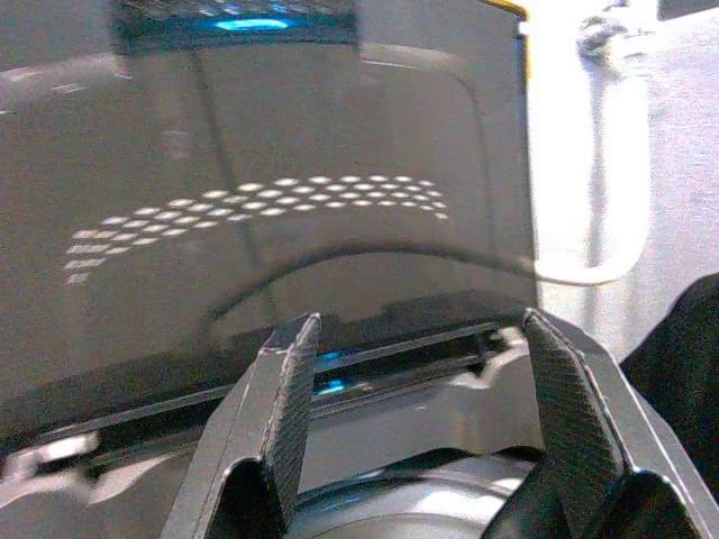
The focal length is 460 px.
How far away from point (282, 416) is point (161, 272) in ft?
0.878

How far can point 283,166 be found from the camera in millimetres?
328

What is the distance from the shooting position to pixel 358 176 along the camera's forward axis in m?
0.346

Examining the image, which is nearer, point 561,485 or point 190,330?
point 561,485

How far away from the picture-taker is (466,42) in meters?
0.343

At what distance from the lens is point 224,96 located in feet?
1.004

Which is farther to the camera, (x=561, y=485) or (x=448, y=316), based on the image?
(x=448, y=316)

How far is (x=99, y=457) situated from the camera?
0.954ft

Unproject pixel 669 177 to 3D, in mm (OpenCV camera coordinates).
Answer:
(412, -118, 606)

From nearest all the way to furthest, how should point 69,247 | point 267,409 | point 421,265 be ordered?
point 267,409
point 69,247
point 421,265

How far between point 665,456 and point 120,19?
337 mm

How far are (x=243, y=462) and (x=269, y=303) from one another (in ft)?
0.937

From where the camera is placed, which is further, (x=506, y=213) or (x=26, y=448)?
(x=506, y=213)

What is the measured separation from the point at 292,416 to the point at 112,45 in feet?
0.951

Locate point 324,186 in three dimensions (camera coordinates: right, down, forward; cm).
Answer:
(-2.8, -5.9, 34.0)

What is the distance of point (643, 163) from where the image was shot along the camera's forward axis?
0.644 meters

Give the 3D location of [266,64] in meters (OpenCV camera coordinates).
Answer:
(-0.065, -0.137, 0.310)

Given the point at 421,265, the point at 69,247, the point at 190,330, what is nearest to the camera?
the point at 69,247

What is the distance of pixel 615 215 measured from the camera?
640mm

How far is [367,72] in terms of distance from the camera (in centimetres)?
32.8

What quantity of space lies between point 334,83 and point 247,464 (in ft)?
0.987

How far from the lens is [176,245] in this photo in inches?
12.40

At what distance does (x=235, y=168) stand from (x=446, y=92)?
6.65 inches
